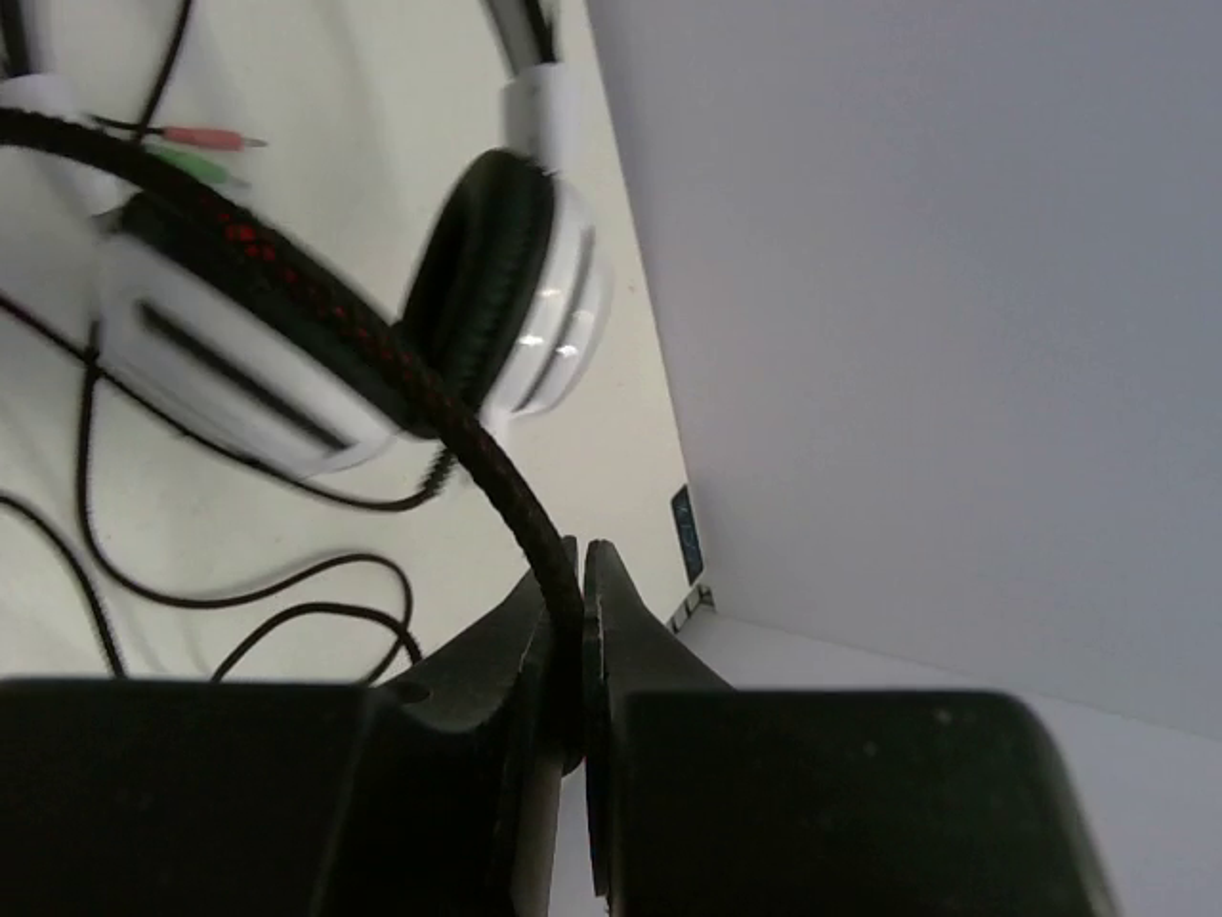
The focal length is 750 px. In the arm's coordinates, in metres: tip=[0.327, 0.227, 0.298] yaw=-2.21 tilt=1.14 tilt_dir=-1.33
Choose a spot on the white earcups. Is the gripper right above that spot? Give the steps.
White earcups: pixel (230, 363)
Where the gripper would land: (59, 460)
Offset right in the image: about -0.034 m (as if seen from straight overhead; perspective puts the point's pixel right of the landing spot)
Offset up in the image: about 0.037 m
Image right, in the arm's axes = (cos(yaw), sin(yaw)) = (cos(-2.21), sin(-2.21)) = (-0.597, -0.803)
Image up, in the arm's axes = (-sin(yaw), cos(yaw)) = (0.803, -0.597)
Move = offset right * image right + offset up * image up = -0.034 * (-0.597, -0.803) + 0.037 * (0.803, -0.597) = (0.050, 0.005) m
New position = tip + move = (0.327, 0.227) + (0.050, 0.005) = (0.377, 0.232) m
Distance to move = sqrt(0.050^2 + 0.005^2) = 0.050 m
Lined up (within 0.02 m)? 0.050 >= 0.02, so no
